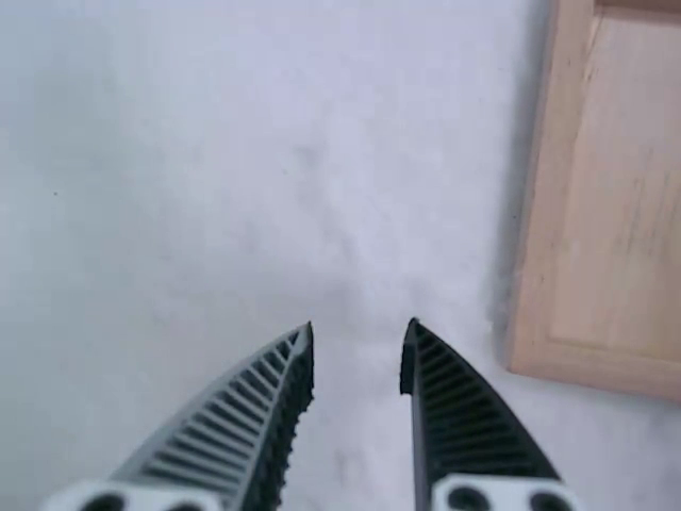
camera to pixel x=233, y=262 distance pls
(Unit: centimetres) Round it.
16 cm
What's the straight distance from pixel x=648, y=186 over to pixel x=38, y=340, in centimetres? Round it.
20 cm
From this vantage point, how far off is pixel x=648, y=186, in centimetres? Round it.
14 cm
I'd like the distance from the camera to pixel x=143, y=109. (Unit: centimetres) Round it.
15 cm
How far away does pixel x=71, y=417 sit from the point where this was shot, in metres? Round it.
0.16 m
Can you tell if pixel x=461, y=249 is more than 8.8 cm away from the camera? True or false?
true
